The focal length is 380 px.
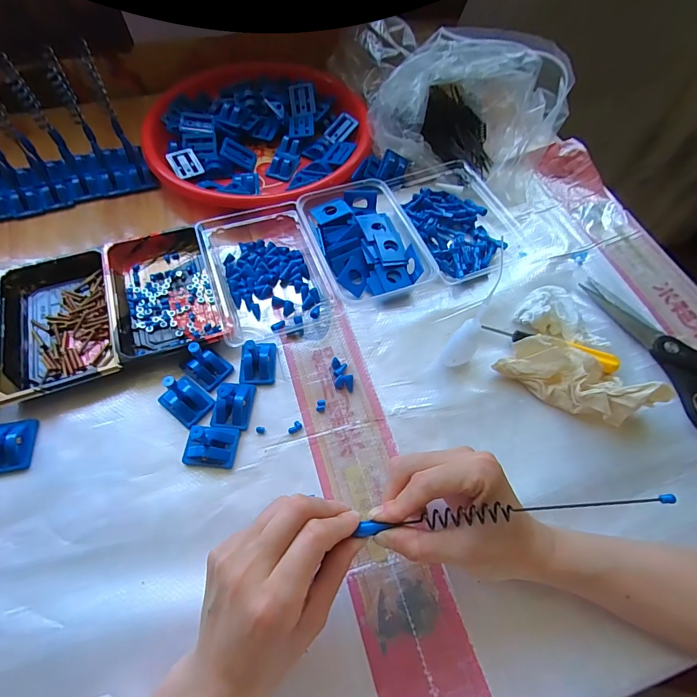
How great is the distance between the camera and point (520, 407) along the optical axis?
0.362 metres

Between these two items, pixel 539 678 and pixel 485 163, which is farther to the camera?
pixel 485 163

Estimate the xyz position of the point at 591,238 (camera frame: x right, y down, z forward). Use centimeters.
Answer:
(30.6, -13.8, 47.8)

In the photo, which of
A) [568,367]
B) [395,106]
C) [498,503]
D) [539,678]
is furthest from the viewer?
[395,106]

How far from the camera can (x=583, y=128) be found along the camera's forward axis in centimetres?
126.8

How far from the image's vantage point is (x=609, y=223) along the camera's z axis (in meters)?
0.485

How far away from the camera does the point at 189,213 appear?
0.486 meters

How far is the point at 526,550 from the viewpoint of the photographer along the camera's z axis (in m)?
0.252

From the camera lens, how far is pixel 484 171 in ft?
1.641

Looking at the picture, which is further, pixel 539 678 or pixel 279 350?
pixel 279 350

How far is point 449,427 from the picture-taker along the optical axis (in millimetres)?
355

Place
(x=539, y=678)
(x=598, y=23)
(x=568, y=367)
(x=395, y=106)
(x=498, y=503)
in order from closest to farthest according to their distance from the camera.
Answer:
(x=498, y=503) → (x=539, y=678) → (x=568, y=367) → (x=395, y=106) → (x=598, y=23)

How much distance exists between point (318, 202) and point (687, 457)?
454mm

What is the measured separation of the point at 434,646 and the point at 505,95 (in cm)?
62.2

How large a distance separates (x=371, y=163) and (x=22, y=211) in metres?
0.442

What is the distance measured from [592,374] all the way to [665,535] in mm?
144

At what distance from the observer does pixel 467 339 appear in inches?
13.43

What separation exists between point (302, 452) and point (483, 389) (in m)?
0.184

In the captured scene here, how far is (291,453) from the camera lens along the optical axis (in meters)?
0.341

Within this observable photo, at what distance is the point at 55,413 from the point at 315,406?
0.244 meters

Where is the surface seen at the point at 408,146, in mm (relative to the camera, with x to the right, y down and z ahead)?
(80, -271, 510)

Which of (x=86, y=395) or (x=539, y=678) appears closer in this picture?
(x=539, y=678)

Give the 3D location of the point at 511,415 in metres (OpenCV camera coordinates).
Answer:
(0.153, 0.063, 0.358)
